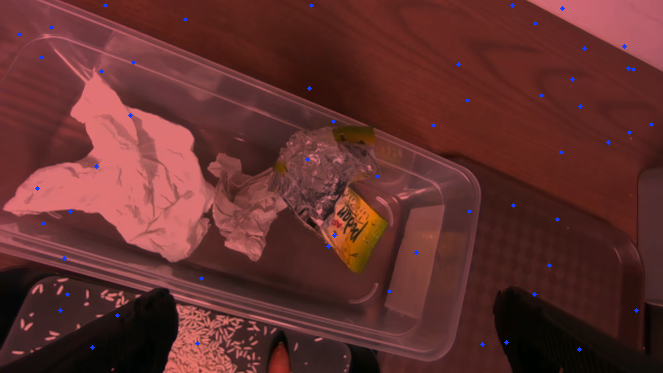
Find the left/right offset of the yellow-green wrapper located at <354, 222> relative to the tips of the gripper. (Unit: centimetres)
1.8cm to the right
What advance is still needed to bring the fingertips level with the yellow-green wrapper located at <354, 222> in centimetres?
approximately 18.2cm
